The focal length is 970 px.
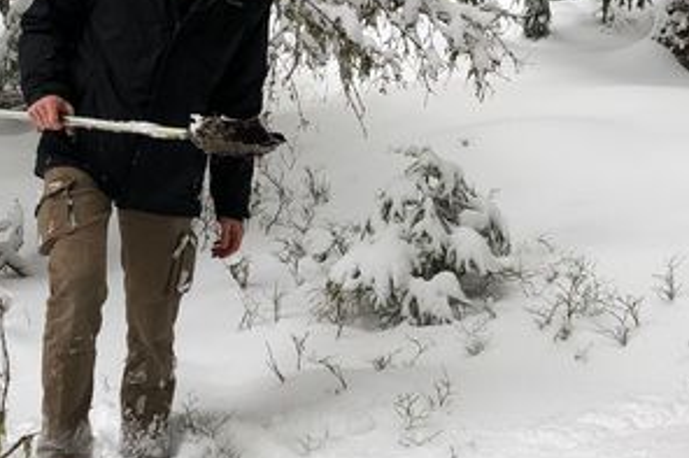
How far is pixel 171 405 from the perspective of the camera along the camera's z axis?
145 inches

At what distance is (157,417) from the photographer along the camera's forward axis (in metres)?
3.60

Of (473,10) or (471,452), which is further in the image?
(473,10)

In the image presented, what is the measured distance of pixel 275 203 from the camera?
673 cm

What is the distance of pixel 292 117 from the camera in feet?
29.0

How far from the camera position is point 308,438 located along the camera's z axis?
362 cm

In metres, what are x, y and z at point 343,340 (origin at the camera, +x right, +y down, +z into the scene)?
(-0.01, 0.52, 4.58)

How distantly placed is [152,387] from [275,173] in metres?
3.87

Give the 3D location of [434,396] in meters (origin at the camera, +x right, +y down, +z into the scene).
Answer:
(0.35, 0.66, 3.91)

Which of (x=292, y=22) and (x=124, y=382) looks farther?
(x=292, y=22)

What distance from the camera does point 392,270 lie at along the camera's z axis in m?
4.60

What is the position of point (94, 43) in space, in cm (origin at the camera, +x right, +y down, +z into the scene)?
(-86, -64, 327)

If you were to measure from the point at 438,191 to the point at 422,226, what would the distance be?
26 cm

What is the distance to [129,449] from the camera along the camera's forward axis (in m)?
3.55

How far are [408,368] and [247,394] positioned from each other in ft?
2.29

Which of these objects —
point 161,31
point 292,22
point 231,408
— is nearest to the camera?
point 161,31

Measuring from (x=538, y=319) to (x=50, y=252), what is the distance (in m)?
2.25

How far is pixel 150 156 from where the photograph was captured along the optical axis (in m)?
3.25

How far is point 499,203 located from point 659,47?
4.57 metres

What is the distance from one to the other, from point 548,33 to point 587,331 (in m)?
8.18

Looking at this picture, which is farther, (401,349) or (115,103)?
(401,349)

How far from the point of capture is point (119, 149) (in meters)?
3.22

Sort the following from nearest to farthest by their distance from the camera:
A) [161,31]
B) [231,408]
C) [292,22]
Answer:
1. [161,31]
2. [231,408]
3. [292,22]
